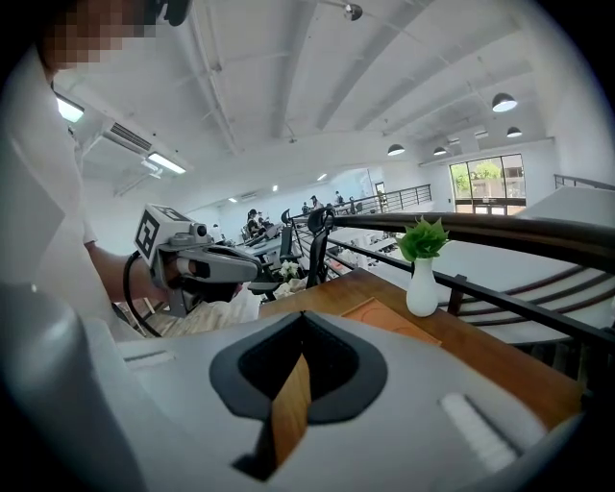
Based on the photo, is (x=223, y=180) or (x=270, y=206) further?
(x=270, y=206)

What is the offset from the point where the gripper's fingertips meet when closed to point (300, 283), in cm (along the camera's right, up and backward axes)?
(-2.6, -33.7, -123.5)

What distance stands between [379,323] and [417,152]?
7509 millimetres

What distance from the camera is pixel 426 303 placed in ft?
1.119

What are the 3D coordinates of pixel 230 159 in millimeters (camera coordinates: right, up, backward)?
(-2216, 2521, -3762)

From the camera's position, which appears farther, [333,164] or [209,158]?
[333,164]

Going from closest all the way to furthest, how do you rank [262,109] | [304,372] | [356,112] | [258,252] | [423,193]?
[304,372] → [258,252] → [262,109] → [356,112] → [423,193]

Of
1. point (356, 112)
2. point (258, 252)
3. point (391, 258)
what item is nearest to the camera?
point (391, 258)

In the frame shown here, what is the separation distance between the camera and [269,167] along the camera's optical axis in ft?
13.584

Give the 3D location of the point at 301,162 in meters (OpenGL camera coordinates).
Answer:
(-0.081, 2.526, -4.267)

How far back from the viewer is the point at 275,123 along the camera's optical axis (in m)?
3.241

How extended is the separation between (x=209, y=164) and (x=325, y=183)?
393.6cm

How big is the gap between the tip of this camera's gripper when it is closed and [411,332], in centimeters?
35.8

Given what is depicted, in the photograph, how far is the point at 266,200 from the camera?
5016mm

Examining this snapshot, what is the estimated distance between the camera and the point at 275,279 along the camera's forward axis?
155.0 centimetres

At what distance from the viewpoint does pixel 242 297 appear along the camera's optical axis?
255.0cm

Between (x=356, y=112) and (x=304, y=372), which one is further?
(x=356, y=112)

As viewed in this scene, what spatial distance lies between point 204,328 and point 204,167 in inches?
169.75

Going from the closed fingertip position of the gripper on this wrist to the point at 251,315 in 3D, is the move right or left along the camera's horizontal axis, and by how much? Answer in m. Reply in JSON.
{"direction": "left", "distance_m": 0.782}

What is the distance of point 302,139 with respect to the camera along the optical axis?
3.995 meters

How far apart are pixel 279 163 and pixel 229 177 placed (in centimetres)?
159.3

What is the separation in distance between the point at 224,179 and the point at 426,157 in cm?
809.6

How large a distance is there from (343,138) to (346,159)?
728mm

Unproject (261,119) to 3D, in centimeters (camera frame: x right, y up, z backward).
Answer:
(-103.8, 305.1, -289.9)

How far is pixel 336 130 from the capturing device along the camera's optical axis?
404.9 cm

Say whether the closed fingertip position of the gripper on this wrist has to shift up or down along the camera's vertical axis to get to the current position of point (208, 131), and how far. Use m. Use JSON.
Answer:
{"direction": "up", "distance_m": 2.622}

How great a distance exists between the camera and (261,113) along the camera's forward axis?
106.38 inches
